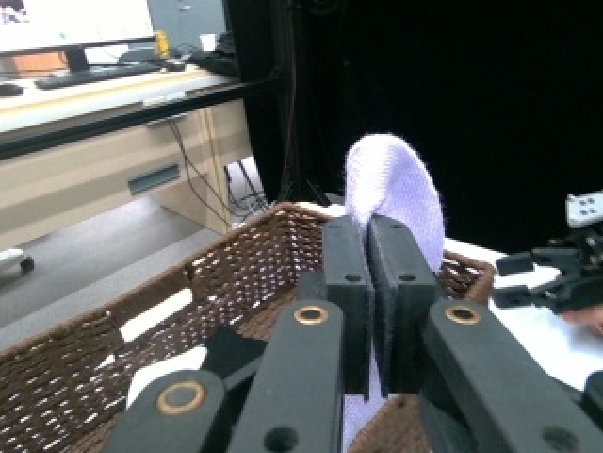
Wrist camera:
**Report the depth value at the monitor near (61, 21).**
158.6 cm.

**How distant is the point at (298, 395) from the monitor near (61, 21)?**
195.6 cm.

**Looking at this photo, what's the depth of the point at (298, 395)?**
5.4 cm.

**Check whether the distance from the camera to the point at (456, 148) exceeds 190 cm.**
No.

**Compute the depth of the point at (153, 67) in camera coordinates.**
172.4 cm.

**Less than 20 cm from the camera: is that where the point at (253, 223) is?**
No.

